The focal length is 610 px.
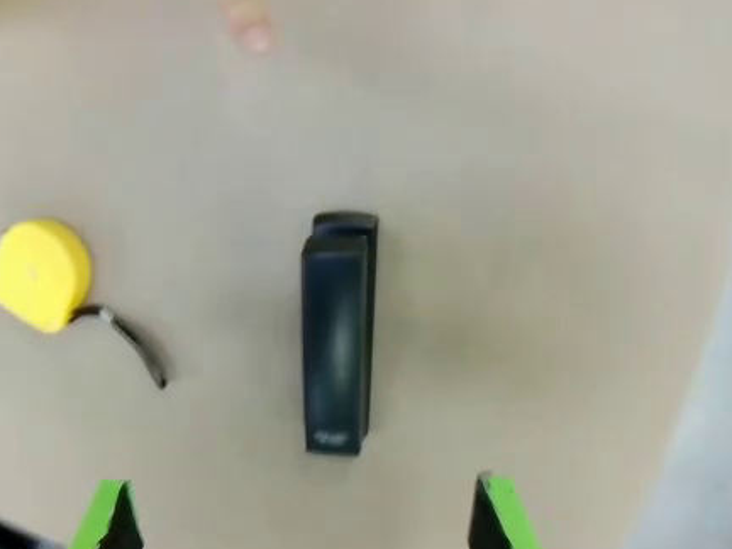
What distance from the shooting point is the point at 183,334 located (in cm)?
33.1

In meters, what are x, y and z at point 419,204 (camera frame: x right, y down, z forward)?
(0.027, -0.035, 0.306)

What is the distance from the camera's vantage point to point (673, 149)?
0.289 m

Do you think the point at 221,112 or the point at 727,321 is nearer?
the point at 221,112

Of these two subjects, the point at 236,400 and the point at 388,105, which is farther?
the point at 236,400

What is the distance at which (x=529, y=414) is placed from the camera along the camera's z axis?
0.323 meters

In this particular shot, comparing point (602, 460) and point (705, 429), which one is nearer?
point (602, 460)

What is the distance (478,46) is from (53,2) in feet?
0.775

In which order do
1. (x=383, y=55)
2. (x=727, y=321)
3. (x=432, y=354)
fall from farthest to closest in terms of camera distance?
(x=727, y=321), (x=432, y=354), (x=383, y=55)

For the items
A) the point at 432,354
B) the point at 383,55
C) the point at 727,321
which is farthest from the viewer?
the point at 727,321

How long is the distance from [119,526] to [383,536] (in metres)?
0.268

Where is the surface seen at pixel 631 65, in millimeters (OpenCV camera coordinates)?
(136, -106, 282)

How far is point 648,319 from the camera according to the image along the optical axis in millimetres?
308

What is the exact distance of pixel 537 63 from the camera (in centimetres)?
28.7

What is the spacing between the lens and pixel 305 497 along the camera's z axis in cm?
34.6

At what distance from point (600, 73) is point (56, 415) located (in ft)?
1.230

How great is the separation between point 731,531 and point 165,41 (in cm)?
167.5

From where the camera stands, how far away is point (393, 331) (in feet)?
1.051

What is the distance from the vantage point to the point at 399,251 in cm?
31.2

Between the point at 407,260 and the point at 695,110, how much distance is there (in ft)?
0.571

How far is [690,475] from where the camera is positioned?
130.1cm

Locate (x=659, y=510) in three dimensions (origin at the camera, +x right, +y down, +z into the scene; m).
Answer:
(0.740, 0.566, 1.326)

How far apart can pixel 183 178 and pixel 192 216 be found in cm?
2.0
